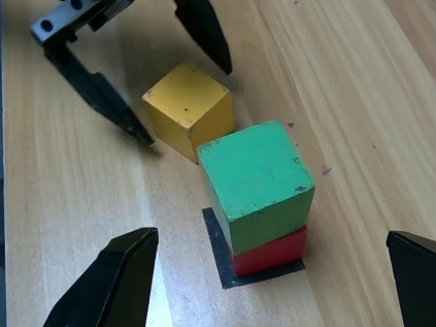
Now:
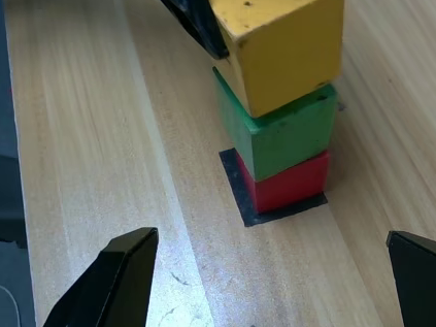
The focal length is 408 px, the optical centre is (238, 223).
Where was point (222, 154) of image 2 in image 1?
[204, 211]
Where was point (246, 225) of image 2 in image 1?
[224, 287]
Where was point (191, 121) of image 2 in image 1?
[177, 174]
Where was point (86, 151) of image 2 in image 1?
[71, 198]
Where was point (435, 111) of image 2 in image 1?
[415, 182]
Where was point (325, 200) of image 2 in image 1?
[302, 266]
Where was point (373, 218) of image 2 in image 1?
[348, 287]
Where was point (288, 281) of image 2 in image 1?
out of view
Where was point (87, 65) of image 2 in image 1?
[79, 108]
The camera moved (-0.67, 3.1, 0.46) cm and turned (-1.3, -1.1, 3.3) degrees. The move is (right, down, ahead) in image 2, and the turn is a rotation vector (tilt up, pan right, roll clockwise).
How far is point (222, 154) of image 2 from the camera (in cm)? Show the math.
Match in image 1: (204, 211)
Lens distortion: small
Without the rotation = (204, 211) rotated by (1.3, 1.1, -3.3) degrees = (211, 204)
Parallax in y = 204 - 154 = 50 px
Pixels from centre = 204 - 223 = -19 px
Depth = (focal length · move down - pixels from centre · move ahead) / parallax = (408 · 3.1 - (-19) · 0.46) / 50 = (1264.8 - (-8.74)) / 50 = 1273.54 / 50 = 25.5 cm
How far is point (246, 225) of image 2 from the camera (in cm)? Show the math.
Match in image 1: (224, 287)
Lens distortion: small
Without the rotation = (224, 287) rotated by (1.3, 1.1, -3.3) degrees = (235, 278)
Parallax in y = 278 - 225 = 53 px
Pixels from centre = 278 - 223 = 55 px
Depth = (focal length · move down - pixels from centre · move ahead) / parallax = (408 · 3.1 - 55 · 0.46) / 53 = (1264.8 - 25.3) / 53 = 1239.5 / 53 = 23.4 cm
